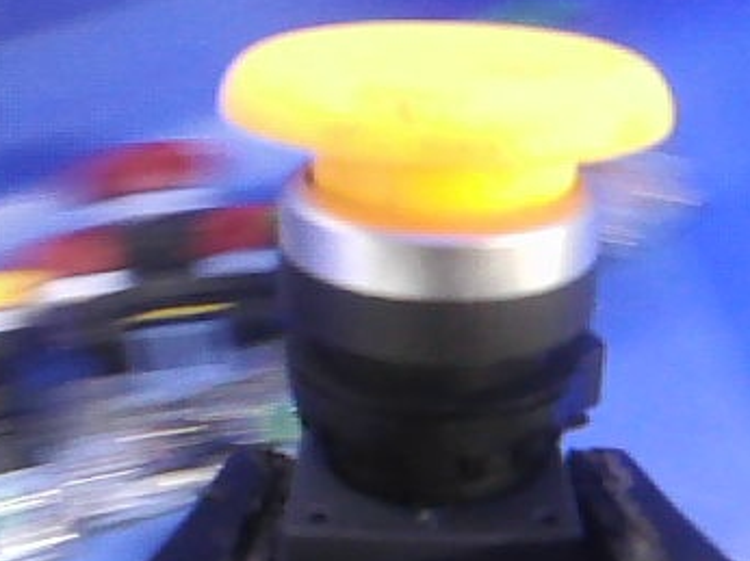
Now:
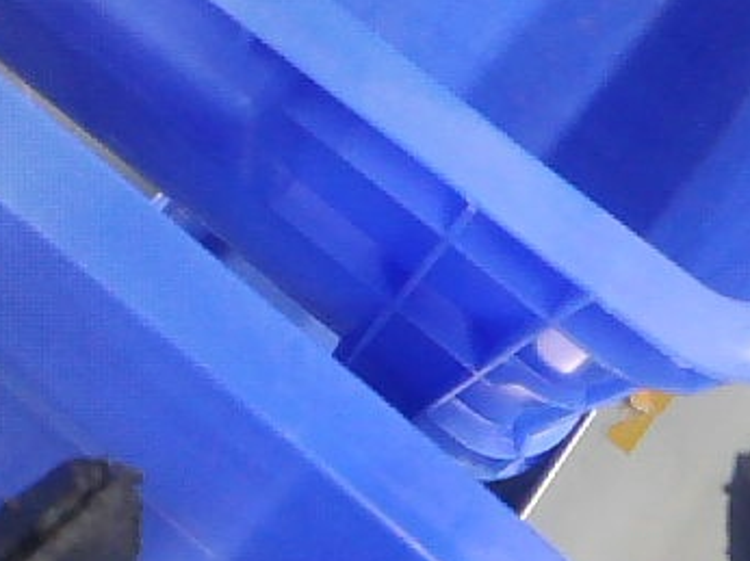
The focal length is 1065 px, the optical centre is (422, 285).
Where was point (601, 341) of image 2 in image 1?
out of view
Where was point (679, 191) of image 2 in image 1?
out of view
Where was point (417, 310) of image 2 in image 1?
out of view
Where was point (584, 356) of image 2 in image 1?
out of view
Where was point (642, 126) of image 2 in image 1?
out of view
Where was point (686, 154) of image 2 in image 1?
out of view
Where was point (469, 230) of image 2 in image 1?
out of view
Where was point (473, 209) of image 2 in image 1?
out of view
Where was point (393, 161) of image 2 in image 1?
out of view
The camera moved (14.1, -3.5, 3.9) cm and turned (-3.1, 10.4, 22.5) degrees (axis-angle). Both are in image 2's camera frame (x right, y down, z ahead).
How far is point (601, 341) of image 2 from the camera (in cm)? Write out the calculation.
In image 1: out of view, so can't triangulate
Depth ~ 21.4 cm
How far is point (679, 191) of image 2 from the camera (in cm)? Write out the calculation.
In image 1: out of view, so can't triangulate
Depth ~ 40.8 cm
